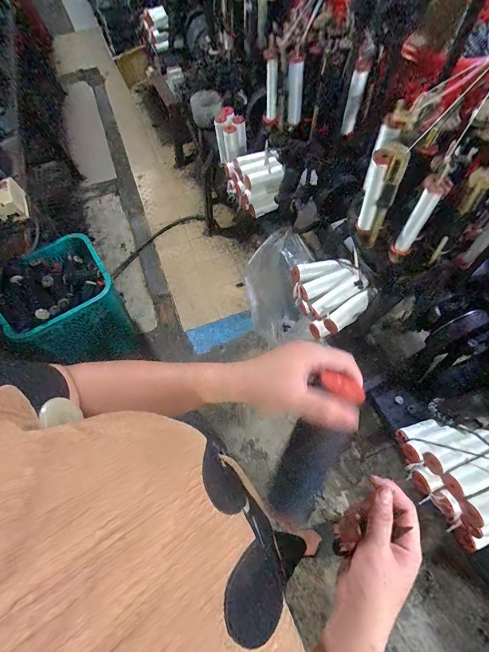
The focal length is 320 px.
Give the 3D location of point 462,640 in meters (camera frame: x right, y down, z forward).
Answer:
(0.666, 0.962, 0.973)

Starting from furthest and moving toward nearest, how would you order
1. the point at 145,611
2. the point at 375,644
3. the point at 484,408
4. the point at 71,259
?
the point at 71,259 → the point at 484,408 → the point at 375,644 → the point at 145,611

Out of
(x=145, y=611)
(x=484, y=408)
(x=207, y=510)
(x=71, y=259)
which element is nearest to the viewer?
(x=145, y=611)

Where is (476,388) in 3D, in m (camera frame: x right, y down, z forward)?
(0.448, 0.120, 0.616)

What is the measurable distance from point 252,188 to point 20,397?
2.858 ft

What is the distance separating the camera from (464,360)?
0.641 meters

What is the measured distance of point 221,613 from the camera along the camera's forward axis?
200 mm

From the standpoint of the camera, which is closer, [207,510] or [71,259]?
[207,510]

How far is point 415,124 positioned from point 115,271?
1.688 m

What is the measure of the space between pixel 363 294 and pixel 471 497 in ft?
1.409

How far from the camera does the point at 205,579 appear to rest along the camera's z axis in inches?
8.22

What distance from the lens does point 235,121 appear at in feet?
3.265

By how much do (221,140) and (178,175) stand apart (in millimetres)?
1067

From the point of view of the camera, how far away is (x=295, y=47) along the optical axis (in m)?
0.714

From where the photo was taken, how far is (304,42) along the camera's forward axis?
715 mm

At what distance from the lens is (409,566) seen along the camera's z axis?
0.292m

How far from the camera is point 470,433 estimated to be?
1.894ft

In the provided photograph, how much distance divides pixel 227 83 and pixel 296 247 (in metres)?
0.639

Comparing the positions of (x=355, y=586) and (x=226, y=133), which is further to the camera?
(x=226, y=133)

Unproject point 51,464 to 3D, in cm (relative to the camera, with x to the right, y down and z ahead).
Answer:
(-12.1, 8.7, 20.0)

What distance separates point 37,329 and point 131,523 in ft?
3.846

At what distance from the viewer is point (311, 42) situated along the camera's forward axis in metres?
0.709

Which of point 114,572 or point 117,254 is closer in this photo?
point 114,572
